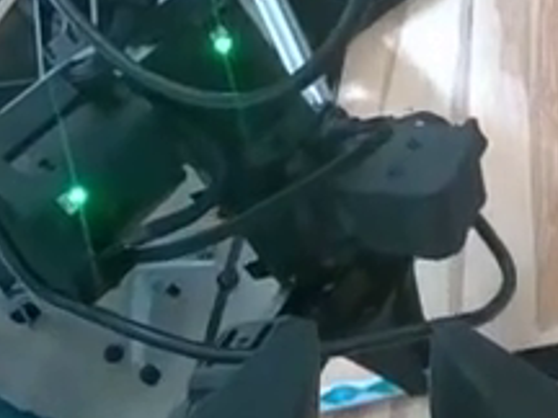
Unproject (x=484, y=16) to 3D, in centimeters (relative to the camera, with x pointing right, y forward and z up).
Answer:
(14.7, 60.0, 13.8)

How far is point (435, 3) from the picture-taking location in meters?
0.675

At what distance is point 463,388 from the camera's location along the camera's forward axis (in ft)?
0.291

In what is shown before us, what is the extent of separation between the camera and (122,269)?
0.303m

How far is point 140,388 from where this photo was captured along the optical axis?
262.0cm

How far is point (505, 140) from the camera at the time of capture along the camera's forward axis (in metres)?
0.487

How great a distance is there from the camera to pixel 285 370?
0.089m

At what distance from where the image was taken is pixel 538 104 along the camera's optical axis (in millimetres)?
484

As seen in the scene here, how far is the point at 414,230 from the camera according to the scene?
1.088 ft

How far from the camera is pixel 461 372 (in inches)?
3.50
